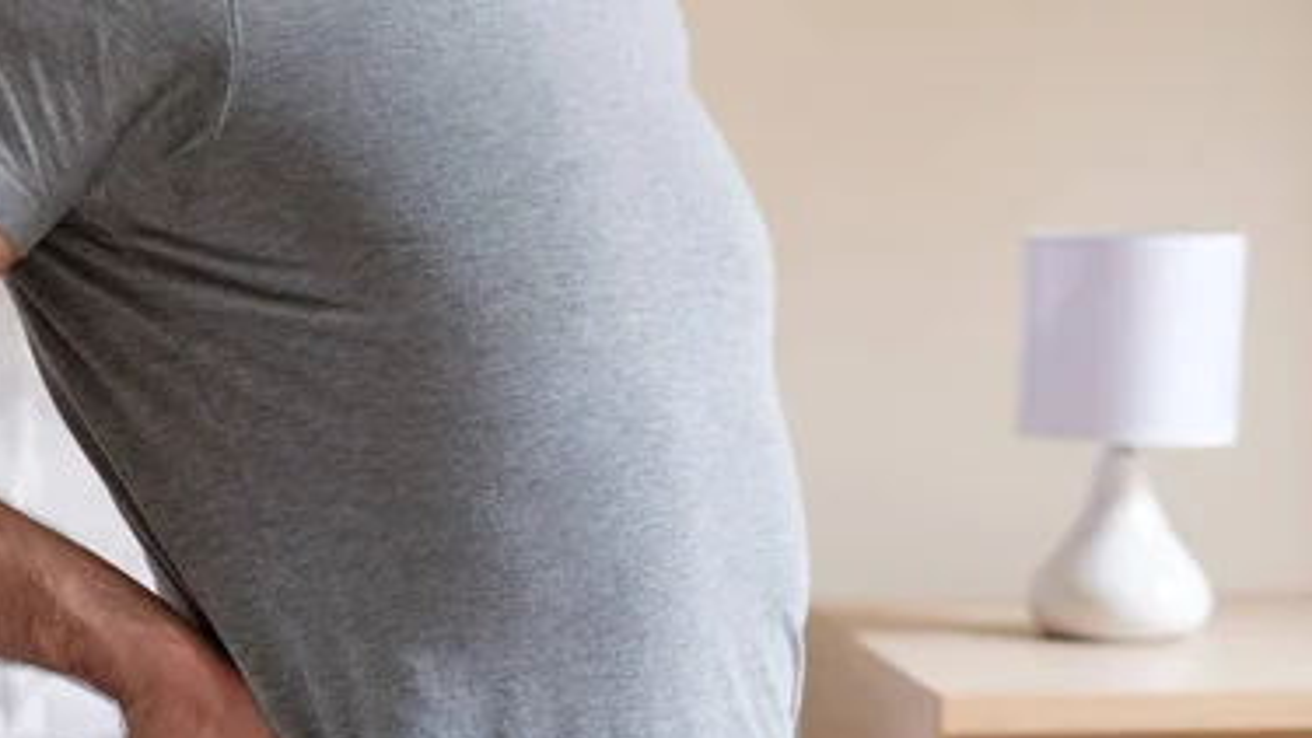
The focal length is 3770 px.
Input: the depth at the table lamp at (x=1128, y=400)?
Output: 288cm
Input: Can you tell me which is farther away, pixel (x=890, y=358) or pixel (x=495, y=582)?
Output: pixel (x=890, y=358)
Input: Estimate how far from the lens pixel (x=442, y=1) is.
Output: 171cm
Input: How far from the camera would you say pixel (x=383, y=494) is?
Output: 170cm
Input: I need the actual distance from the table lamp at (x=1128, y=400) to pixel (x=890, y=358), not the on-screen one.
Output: 47cm
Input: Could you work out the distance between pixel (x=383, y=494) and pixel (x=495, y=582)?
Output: 6cm
